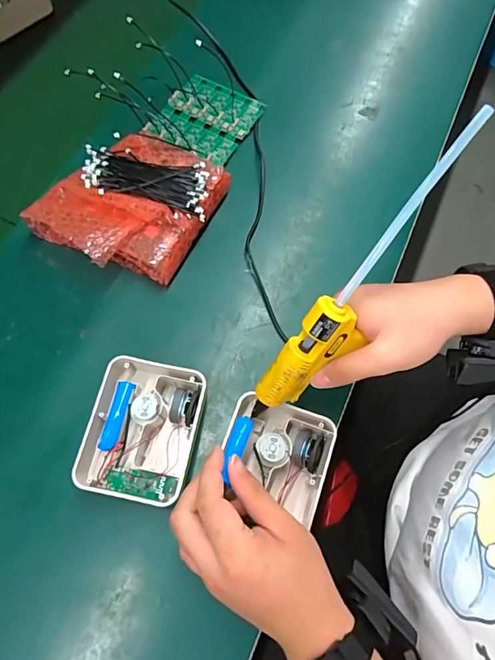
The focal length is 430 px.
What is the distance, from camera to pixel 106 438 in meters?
0.407

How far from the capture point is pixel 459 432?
464mm

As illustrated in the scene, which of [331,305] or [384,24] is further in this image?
[384,24]

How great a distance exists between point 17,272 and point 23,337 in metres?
0.082

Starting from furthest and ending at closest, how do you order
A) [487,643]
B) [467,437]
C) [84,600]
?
[467,437], [84,600], [487,643]

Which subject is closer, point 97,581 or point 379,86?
point 97,581

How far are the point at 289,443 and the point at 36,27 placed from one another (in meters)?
0.747

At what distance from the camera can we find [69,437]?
17.58 inches

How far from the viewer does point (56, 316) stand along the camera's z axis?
487mm

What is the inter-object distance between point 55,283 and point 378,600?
17.95 inches

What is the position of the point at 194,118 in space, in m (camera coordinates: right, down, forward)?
(-0.073, -0.290, 0.591)

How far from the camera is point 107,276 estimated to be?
1.667 ft

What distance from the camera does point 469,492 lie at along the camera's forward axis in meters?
0.378

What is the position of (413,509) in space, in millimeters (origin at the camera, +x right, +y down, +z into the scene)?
(171, 184, 442)

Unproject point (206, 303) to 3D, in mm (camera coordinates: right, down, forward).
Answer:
(-48, -31, 502)

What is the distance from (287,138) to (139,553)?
534 millimetres

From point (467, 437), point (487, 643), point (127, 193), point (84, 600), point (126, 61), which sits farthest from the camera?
point (126, 61)

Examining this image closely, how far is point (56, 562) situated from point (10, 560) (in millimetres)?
40

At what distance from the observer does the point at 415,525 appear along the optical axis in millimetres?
421

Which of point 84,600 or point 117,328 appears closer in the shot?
point 84,600

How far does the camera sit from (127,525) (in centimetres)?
41.9

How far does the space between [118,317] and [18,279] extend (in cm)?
12.7

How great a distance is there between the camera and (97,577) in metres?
0.398
